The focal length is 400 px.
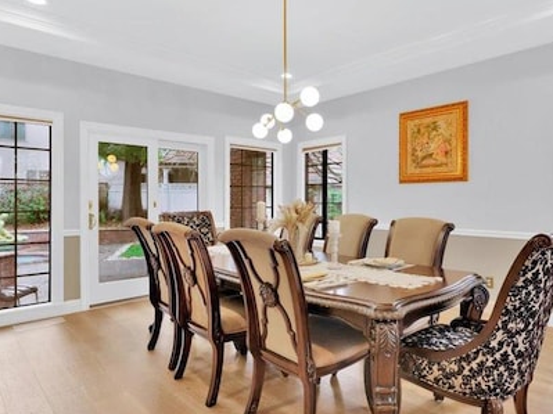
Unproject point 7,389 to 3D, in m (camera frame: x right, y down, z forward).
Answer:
(-1.63, 1.12, 2.64)

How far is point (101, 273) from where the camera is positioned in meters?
4.61

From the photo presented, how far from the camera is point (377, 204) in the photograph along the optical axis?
16.2ft

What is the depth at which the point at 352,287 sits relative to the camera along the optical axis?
6.46ft

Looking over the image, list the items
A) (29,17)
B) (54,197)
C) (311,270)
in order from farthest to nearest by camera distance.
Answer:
(54,197) > (29,17) > (311,270)

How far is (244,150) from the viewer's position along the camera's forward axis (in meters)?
5.77

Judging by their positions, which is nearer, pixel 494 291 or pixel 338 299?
pixel 338 299

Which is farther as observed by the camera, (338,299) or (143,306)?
(143,306)

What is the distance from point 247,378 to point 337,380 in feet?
1.95

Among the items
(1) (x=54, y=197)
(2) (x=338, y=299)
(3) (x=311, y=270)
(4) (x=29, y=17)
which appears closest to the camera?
(2) (x=338, y=299)

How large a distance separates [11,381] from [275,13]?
3228 mm

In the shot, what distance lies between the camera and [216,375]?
2.35 metres

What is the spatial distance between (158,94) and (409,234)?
346 centimetres

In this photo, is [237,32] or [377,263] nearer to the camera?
[377,263]

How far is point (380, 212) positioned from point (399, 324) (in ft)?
11.2

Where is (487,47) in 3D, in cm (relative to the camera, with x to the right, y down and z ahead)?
(199, -150, 354)

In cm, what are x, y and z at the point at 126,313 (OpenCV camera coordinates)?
(-150, 109, 427)

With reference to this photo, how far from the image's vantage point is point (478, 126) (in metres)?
3.92

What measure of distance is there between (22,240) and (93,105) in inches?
59.7

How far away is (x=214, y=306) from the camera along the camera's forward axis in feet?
7.74

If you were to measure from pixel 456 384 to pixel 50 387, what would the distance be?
2.42 metres

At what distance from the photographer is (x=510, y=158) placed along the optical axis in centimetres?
368

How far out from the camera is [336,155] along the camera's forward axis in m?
5.59
